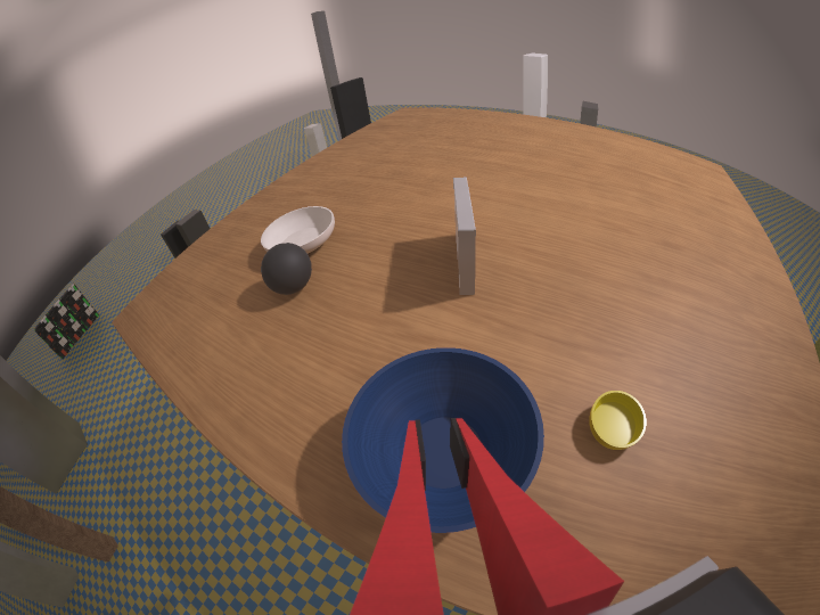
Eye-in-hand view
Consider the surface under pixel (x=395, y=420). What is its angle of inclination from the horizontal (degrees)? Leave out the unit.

51

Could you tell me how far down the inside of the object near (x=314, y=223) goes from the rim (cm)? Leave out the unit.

2.8

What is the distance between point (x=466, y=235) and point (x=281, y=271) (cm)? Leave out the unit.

21.6

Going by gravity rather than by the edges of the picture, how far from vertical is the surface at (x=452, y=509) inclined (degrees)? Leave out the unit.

37

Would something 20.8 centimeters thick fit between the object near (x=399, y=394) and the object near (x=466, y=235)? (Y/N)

N.

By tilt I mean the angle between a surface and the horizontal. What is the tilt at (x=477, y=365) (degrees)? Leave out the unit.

62

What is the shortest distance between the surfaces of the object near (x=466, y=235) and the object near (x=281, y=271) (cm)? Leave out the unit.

18.2

